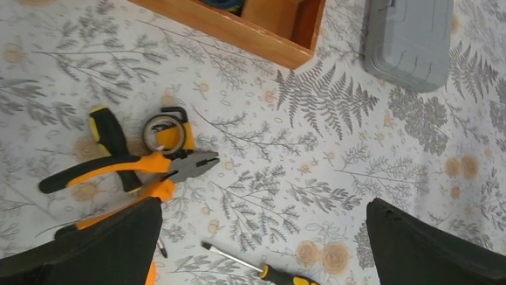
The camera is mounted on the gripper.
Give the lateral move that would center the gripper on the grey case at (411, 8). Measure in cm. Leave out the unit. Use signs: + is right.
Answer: 19.0
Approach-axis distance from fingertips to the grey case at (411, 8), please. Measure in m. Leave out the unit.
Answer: 0.355
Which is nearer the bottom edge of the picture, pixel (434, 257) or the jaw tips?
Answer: pixel (434, 257)
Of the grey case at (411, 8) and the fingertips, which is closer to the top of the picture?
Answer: the grey case at (411, 8)
